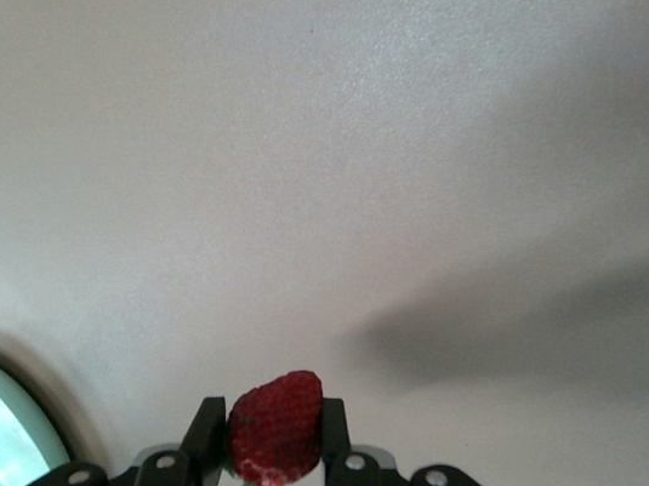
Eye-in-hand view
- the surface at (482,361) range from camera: 0.182 m
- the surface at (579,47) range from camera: 0.136 m
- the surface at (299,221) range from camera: 0.198 m
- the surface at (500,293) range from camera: 0.170 m
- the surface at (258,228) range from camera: 0.210 m
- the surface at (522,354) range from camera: 0.174 m
